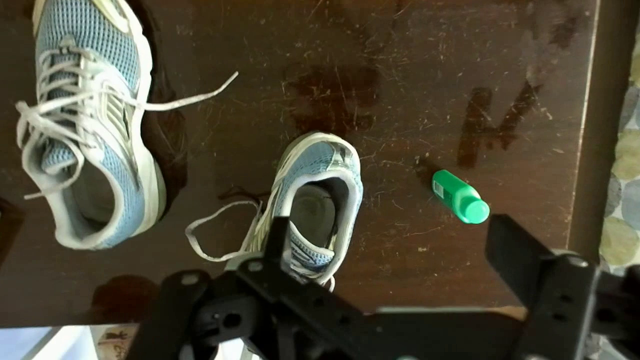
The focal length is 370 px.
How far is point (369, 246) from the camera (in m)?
0.44
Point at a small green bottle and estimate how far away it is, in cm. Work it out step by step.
Location: (457, 195)
Edges: (448, 207), (471, 186)
Apparent size = sqrt((471 - 448)^2 + (207 - 186)^2) = 31 px
Physical size ≈ 3.1 cm
Depth = focal length * physical size / apparent size = 370 * 3.1 / 31 = 37.0 cm
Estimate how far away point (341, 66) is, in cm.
39.1
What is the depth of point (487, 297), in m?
0.46
